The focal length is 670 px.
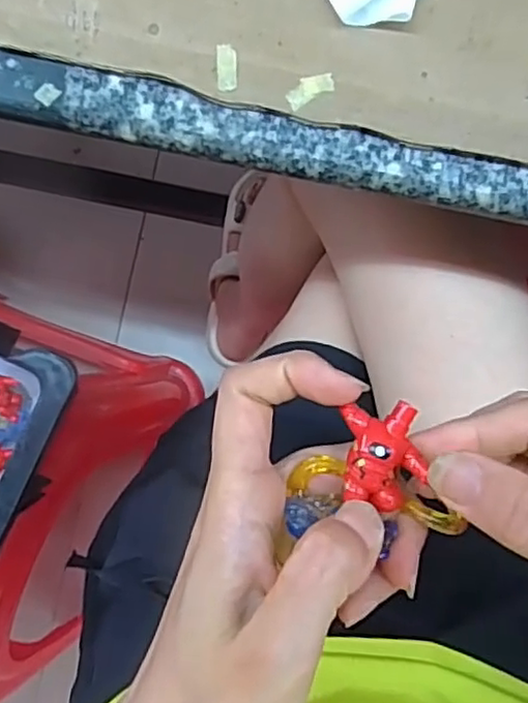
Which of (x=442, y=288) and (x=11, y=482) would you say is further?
(x=11, y=482)

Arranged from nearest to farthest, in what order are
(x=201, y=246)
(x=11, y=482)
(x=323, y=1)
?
(x=323, y=1)
(x=11, y=482)
(x=201, y=246)

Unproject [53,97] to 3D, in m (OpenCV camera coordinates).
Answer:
(-0.087, -0.105, 0.272)

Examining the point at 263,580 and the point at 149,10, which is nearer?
the point at 263,580

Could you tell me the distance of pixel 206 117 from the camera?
0.270 metres

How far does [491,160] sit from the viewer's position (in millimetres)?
264

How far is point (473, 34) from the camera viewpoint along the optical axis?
0.845ft

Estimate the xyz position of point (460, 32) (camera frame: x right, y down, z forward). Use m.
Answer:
(0.079, -0.129, 0.258)

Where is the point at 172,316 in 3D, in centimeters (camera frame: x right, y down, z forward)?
(-14.3, -5.5, 104.7)

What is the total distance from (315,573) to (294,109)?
17.5 centimetres

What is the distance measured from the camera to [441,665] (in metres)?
0.309

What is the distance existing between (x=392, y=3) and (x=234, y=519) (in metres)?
0.201

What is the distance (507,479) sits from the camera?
0.614 feet

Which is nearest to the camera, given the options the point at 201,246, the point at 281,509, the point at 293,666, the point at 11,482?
the point at 293,666

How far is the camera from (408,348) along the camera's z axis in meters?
0.381

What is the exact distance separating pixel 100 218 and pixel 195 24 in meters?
0.785

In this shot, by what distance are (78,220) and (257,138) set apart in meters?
0.809

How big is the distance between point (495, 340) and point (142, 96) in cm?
22.4

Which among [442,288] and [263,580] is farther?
[442,288]

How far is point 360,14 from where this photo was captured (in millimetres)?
254

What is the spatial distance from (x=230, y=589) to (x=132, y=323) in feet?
2.766

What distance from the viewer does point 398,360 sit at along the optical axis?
0.388m

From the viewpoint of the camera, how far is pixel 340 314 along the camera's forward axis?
1.418 feet
